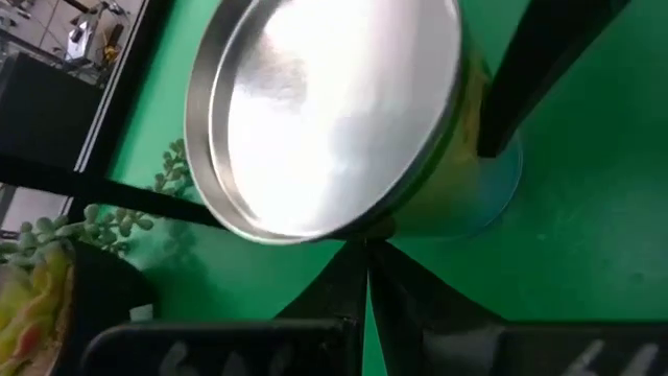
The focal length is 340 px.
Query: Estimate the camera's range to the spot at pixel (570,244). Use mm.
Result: 120 mm
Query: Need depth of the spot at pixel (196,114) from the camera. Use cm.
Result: 12.3 cm
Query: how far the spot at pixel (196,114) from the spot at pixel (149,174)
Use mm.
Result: 188 mm
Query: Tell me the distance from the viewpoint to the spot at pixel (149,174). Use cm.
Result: 27.9 cm
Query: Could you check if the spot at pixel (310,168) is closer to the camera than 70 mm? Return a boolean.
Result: false
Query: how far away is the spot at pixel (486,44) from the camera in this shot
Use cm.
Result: 16.0 cm
